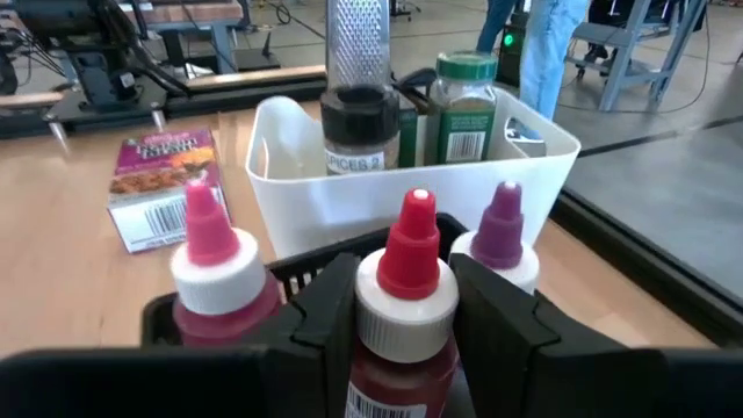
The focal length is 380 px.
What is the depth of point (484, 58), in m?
0.275
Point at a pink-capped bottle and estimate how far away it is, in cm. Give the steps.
Position in the image: (228, 300)
Opposite edges: (171, 266), (260, 261)
Span in the image = √((260 − 171)² + (266 − 261)²) = 89 px
Real span ≈ 2.6 cm
Depth = focal length × real span / span in the image = 380 × 2.6 / 89 = 11.1 cm
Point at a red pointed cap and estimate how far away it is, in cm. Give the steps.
Position in the image: (409, 262)
Opposite edges: (407, 299), (410, 191)
Span in the image = √((410 − 407)² + (299 − 191)²) = 108 px
Real span ≈ 2.5 cm
Depth = focal length × real span / span in the image = 380 × 2.5 / 108 = 8.8 cm
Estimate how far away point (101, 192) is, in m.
0.337
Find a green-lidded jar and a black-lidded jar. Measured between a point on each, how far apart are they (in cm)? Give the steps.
Green-lidded jar: at (462, 96), depth ≈ 27.7 cm
Black-lidded jar: at (360, 108), depth ≈ 19.8 cm
Difference in the image plane ≈ 7.9 cm
Depth difference = 27.7 − 19.8 = 7.9 cm
Total distance = √(difference in the image plane² + depth difference²) = √(7.9² + 7.9²) = 11.2 cm
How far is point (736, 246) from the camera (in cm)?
154.2
